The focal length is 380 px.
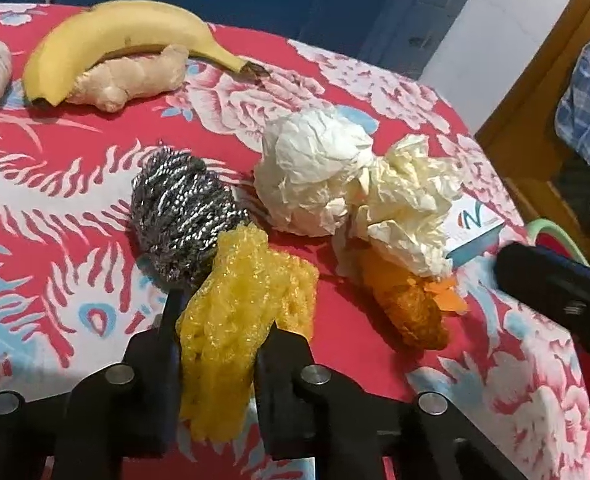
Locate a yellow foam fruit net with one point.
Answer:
(237, 324)

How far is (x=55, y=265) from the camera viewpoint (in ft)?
0.424

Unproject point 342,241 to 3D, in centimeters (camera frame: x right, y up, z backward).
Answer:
(2.5, -0.1, -19.8)

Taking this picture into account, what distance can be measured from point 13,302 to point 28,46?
0.190 m

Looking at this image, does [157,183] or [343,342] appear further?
[343,342]

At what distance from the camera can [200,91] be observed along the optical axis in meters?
0.225

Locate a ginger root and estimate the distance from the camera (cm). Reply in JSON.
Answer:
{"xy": [132, 76], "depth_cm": 18.2}

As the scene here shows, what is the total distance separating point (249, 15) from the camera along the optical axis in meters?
0.536

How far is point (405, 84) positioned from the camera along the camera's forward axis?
0.376 metres

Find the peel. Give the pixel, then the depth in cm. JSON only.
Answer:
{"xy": [408, 305], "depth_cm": 16.4}

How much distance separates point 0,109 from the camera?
0.152 meters

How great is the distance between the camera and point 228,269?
0.106 meters

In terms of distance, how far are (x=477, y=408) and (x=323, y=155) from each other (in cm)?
16.2

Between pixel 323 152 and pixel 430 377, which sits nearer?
pixel 323 152

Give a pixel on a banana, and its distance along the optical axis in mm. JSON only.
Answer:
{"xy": [118, 33], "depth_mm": 194}

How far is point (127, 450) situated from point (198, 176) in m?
0.096

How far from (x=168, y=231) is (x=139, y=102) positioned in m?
0.116

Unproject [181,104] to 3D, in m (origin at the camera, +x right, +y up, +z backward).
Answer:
(-0.067, 0.081, -0.212)

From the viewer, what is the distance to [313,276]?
0.420 feet

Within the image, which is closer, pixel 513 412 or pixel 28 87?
pixel 28 87

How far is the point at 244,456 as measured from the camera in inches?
4.88

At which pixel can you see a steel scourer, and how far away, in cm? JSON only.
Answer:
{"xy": [174, 207], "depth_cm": 12.6}
